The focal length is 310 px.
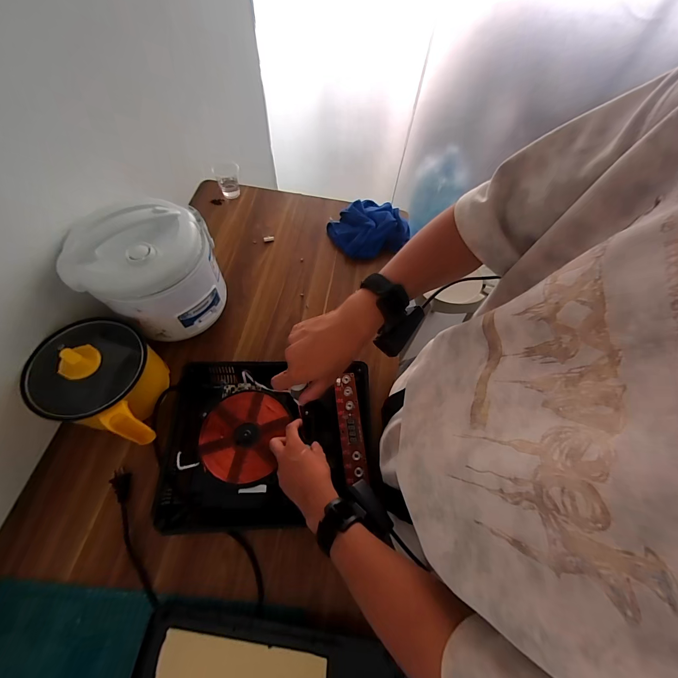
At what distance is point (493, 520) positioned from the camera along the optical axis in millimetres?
230

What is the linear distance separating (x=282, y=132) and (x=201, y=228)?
124.4 centimetres

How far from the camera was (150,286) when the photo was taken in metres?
0.490

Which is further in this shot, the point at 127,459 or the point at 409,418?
the point at 127,459

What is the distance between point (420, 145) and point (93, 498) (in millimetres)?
1665

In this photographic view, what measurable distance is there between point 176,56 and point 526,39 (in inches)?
49.07

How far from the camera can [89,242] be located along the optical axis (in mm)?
490

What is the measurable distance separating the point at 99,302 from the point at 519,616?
65.7 cm

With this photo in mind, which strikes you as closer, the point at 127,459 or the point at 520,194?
the point at 520,194

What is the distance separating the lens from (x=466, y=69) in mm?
1109

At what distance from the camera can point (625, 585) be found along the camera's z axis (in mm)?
155

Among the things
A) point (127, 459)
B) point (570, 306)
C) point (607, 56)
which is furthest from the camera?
point (607, 56)

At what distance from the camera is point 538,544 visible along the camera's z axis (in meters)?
0.200

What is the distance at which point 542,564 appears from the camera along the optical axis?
0.647ft

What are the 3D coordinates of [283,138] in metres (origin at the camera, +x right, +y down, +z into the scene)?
(-0.279, -1.003, 1.539)

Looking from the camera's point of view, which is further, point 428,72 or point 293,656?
point 428,72

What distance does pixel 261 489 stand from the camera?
0.502 metres

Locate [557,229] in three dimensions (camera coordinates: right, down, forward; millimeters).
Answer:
(193, -97, 272)

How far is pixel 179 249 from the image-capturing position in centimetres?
51.4

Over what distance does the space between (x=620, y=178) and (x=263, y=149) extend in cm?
166.6

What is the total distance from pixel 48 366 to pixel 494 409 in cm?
65.4

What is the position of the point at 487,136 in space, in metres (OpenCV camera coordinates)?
(0.677, -0.924, 1.406)

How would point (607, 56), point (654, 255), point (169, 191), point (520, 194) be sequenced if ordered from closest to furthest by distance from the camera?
1. point (654, 255)
2. point (520, 194)
3. point (607, 56)
4. point (169, 191)
